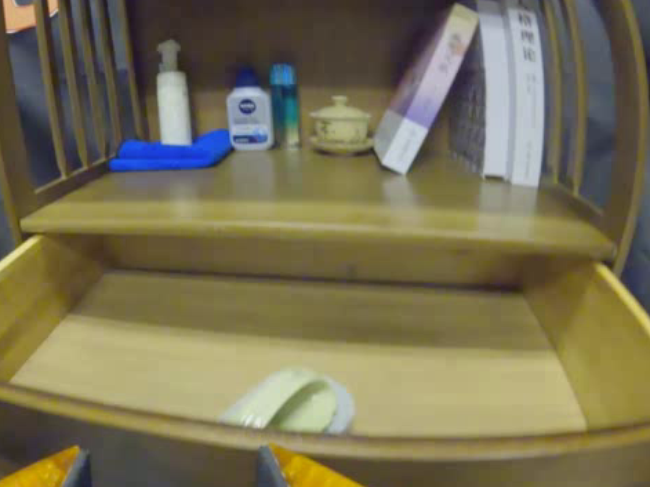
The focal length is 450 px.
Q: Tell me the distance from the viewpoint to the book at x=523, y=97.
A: roughly 437 mm
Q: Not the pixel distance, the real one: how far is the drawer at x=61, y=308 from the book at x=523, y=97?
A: roughly 559 mm
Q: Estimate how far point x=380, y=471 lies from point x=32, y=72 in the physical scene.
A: roughly 1125 mm
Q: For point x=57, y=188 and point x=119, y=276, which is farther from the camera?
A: point x=119, y=276
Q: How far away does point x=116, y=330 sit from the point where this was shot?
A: roughly 372 mm
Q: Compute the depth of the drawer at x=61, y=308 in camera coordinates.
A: roughly 374 mm
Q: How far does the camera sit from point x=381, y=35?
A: roughly 570 mm
